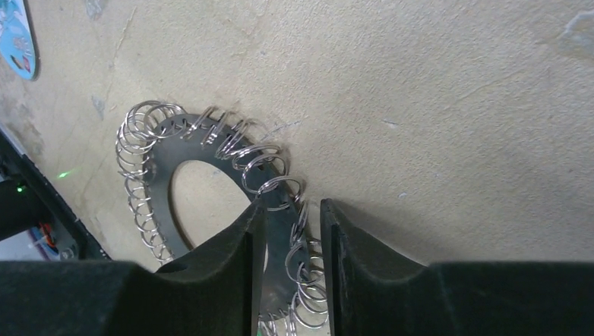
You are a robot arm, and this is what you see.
Input: Roughly how far is the spot at (387,218) from the spot at (204,124) in the actual scene in centimetres? Number only.
Output: 10.6
Input: The spot at (232,315) to the spot at (198,271), how far in centimetres? Number only.
Output: 1.2
Input: whether the spot at (232,315) is farther from the viewer than the spot at (481,140)
(yes/no)
Output: no
Input: What's the camera depth reading for the spot at (204,124) in centimetres? Number only.
Output: 17.7
Input: Is it more than 43 cm from the camera to the spot at (180,233)? (yes/no)
Output: no
Input: Depth check: which is nearer the camera, the spot at (387,218) or the spot at (524,80)?
Output: spot at (524,80)
